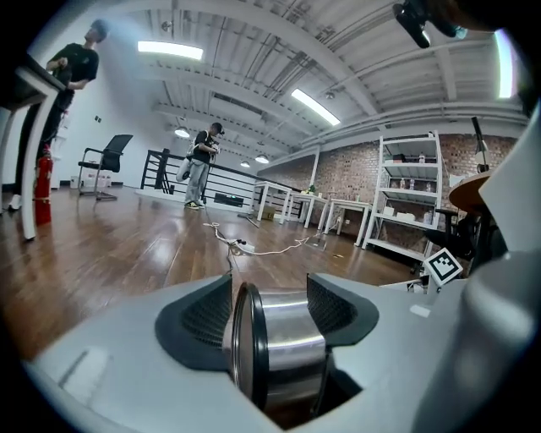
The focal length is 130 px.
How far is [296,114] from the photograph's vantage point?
9.708 ft

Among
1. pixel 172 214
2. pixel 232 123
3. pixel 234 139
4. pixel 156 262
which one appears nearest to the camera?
pixel 156 262

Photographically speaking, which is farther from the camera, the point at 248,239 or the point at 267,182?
the point at 267,182

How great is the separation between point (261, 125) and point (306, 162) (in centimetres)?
196.9

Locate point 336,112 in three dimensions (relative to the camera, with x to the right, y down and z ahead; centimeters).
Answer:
(165.4, -248.9, 243.1)

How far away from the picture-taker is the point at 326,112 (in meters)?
1.985

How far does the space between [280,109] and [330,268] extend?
361.5 cm

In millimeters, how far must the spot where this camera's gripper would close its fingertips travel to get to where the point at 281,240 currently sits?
1277

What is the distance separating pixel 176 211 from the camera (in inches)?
58.11

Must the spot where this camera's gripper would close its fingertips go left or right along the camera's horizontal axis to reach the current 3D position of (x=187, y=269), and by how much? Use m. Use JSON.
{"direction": "left", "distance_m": 0.386}

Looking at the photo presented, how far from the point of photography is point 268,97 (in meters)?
2.531

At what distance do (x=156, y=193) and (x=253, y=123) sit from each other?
3192 millimetres

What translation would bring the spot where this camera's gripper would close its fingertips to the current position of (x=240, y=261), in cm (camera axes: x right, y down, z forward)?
(-17.9, 23.3, 60.2)

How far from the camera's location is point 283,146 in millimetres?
4972

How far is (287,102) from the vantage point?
2.601 metres

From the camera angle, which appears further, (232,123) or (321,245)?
(232,123)

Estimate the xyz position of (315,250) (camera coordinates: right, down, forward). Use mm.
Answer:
(476, 390, 1243)

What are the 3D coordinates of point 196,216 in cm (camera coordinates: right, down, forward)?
(-95.5, 4.0, 153.3)

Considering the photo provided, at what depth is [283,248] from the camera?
1.122 metres

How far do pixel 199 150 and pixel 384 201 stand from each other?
136.40 inches

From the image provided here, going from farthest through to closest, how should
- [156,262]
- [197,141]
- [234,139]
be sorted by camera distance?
[234,139]
[197,141]
[156,262]

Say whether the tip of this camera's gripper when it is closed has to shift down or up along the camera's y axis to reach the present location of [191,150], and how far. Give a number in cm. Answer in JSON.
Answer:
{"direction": "up", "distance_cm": 109.5}

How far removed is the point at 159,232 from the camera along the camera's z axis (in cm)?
75.9

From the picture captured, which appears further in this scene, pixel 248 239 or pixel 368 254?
pixel 368 254

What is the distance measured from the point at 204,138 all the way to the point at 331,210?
107.80 inches

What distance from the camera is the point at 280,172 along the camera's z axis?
5.740 metres

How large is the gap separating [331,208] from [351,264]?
170.7 centimetres
